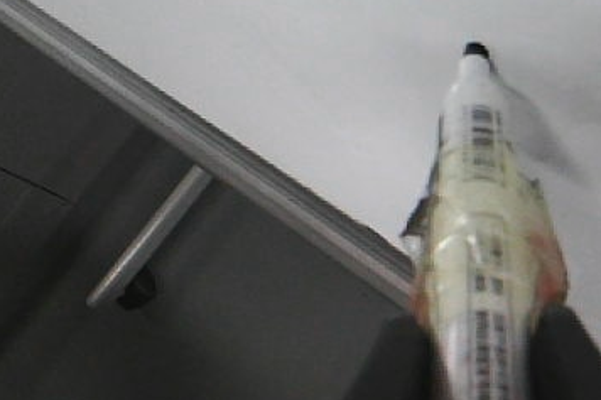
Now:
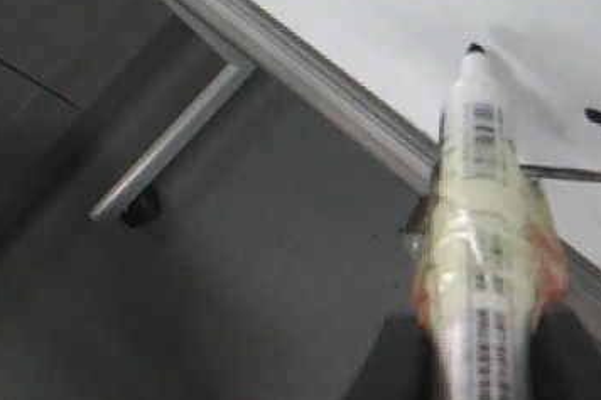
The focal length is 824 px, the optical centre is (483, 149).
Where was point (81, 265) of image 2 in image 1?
[83, 354]
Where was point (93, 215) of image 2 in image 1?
[90, 301]
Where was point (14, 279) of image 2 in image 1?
[18, 373]
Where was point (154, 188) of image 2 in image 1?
[149, 269]
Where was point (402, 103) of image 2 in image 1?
[286, 165]
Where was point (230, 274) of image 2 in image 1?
[227, 348]
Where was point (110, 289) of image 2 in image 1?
[112, 374]
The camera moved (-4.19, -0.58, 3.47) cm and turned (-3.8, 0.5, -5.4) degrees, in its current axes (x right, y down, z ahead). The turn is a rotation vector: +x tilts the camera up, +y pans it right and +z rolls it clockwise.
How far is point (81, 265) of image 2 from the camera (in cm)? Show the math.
In image 1: (83, 354)
Lens distortion: small
Without the rotation = (83, 354) rotated by (3.8, -0.5, 5.4) degrees = (64, 259)
Disparity in x = 64 - 81 = -17 px
Pixels from centre = 64 - 483 = -419 px
Depth = (focal length · move right - pixels from centre · move ahead) / disparity = (824 · (-4.19) - (-419) · 3.47) / (-17) = (-3452.56 - (-1453.93)) / (-17) = -1998.63 / (-17) = 117.6 cm
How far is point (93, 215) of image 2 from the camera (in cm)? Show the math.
In image 1: (90, 301)
Lens distortion: small
Without the rotation = (90, 301) rotated by (3.8, -0.5, 5.4) degrees = (75, 208)
Disparity in x = 75 - 93 = -18 px
Pixels from centre = 75 - 483 = -408 px
Depth = (focal length · move right - pixels from centre · move ahead) / disparity = (824 · (-4.19) - (-408) · 3.47) / (-18) = (-3452.56 - (-1415.76)) / (-18) = -2036.8 / (-18) = 113.2 cm
